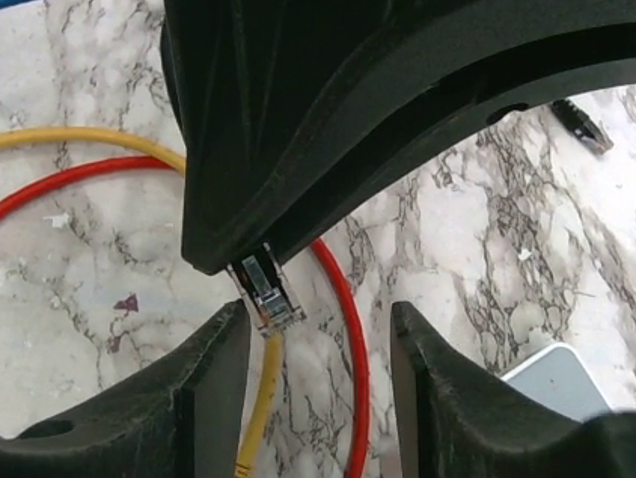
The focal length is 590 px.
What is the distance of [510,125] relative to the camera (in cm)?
34.2

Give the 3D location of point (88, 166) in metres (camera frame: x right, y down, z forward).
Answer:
(-0.097, -0.031, 0.255)

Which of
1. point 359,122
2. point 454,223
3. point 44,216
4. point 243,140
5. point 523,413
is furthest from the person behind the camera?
point 454,223

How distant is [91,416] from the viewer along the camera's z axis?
0.081 m

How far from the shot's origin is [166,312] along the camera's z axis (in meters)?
0.243

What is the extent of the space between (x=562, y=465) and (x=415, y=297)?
9.50 inches

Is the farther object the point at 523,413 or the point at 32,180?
the point at 32,180

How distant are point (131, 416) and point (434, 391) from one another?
43mm

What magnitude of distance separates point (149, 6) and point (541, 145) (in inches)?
9.08

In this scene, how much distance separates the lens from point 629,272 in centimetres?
32.1

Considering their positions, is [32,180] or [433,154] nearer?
[433,154]

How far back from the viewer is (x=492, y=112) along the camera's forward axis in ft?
0.394

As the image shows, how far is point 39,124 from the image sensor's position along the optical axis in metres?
0.262

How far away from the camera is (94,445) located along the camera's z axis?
64 millimetres

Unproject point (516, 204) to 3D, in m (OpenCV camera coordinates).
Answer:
(0.108, -0.019, 0.318)

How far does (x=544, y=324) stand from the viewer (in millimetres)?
291

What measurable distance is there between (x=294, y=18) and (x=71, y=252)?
16.7cm

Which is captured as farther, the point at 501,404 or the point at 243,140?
the point at 243,140

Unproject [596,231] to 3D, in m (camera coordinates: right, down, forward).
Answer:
(0.158, -0.004, 0.326)

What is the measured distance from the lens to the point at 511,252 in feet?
0.997

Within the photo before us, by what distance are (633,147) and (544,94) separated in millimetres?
298

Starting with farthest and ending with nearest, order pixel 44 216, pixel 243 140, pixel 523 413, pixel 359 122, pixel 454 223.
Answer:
pixel 454 223, pixel 44 216, pixel 243 140, pixel 359 122, pixel 523 413

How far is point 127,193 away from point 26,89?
6.7cm
